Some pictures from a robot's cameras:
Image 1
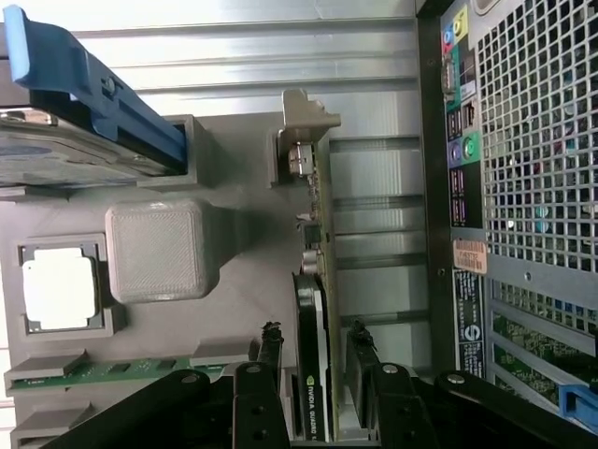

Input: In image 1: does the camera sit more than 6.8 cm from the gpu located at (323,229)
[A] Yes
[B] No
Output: A
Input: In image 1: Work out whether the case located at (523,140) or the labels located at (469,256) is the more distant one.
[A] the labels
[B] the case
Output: A
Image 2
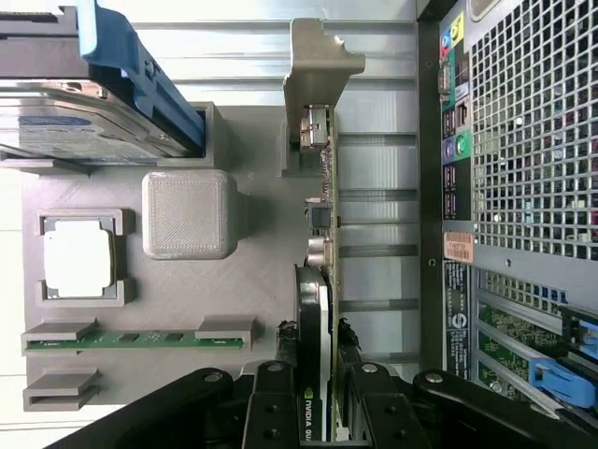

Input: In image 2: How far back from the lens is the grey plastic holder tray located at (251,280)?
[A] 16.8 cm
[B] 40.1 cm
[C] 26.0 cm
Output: C
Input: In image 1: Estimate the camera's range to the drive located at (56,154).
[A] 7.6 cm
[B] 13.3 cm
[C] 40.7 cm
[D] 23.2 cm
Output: B
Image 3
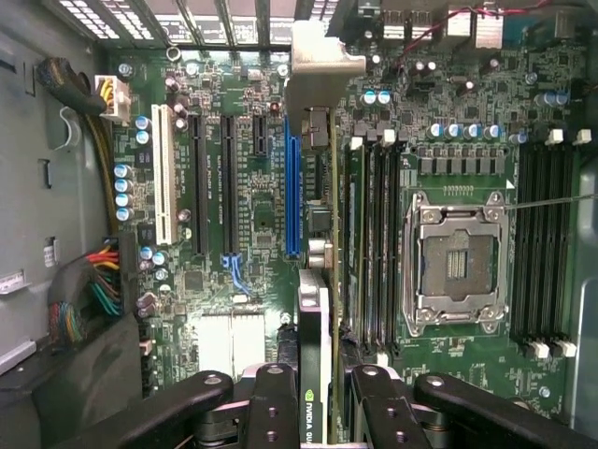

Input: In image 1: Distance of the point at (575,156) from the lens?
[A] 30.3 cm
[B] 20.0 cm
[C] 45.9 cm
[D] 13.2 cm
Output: D
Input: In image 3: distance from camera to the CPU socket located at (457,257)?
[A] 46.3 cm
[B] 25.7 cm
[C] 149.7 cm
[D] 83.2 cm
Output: B
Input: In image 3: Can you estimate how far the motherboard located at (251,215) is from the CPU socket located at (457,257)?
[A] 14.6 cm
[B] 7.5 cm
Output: A
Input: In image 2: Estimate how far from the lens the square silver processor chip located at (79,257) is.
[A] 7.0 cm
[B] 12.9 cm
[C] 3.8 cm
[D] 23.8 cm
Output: D
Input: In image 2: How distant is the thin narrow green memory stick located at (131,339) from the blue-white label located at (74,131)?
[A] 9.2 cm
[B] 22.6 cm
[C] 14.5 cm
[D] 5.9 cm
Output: C
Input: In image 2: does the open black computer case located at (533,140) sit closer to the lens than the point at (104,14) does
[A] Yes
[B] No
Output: B
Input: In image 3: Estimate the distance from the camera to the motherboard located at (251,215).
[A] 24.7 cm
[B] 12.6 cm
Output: A
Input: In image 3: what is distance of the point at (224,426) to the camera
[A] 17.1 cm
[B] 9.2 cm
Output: B
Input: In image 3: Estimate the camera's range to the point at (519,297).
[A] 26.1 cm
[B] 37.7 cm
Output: A
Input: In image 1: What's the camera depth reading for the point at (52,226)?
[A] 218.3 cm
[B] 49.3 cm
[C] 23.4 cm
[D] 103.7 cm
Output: C
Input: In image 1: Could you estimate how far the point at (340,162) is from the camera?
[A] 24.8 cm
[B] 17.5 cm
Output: A
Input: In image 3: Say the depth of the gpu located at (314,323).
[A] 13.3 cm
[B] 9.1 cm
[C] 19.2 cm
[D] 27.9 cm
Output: A
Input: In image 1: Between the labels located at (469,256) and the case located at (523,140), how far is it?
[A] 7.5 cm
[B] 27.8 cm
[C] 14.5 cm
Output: A
